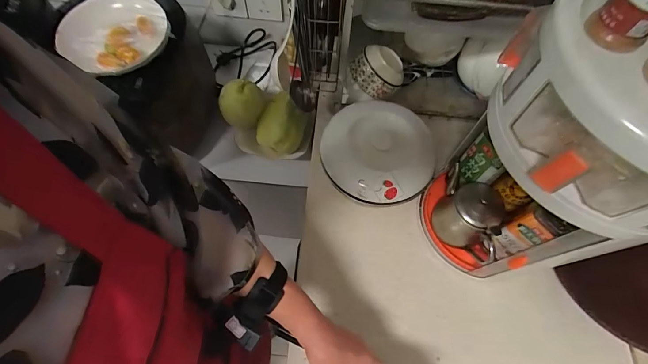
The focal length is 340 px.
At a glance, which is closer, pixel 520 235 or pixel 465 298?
pixel 520 235

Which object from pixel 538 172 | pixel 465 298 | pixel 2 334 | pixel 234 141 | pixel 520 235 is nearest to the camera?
pixel 2 334

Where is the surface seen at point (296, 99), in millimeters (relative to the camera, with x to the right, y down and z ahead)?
(-54, -161, 658)

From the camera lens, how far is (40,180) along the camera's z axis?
0.198 metres

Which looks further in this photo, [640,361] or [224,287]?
[640,361]

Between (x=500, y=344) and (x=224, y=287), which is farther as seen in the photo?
(x=500, y=344)

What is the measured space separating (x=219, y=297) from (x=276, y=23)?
2.039ft

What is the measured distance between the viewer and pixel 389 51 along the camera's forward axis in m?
0.610

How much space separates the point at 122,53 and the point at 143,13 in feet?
0.254

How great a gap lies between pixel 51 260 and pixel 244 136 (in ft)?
1.787

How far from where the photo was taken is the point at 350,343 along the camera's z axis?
1.432 ft

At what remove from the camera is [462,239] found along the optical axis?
563mm

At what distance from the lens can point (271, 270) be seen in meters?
0.403

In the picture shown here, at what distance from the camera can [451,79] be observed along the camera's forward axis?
2.346ft

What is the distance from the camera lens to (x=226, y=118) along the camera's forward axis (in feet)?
2.283

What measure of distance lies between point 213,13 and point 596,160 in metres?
0.726

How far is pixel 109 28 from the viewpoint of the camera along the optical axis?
0.500 metres

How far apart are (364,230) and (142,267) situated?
430mm

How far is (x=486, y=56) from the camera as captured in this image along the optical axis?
594 mm

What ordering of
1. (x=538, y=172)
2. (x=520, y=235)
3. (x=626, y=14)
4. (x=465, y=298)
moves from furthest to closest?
(x=465, y=298), (x=520, y=235), (x=538, y=172), (x=626, y=14)

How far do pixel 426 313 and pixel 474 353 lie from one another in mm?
93

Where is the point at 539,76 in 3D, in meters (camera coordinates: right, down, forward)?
(0.183, -0.090, 0.286)

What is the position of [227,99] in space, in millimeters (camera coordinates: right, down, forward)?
(-190, -162, 660)
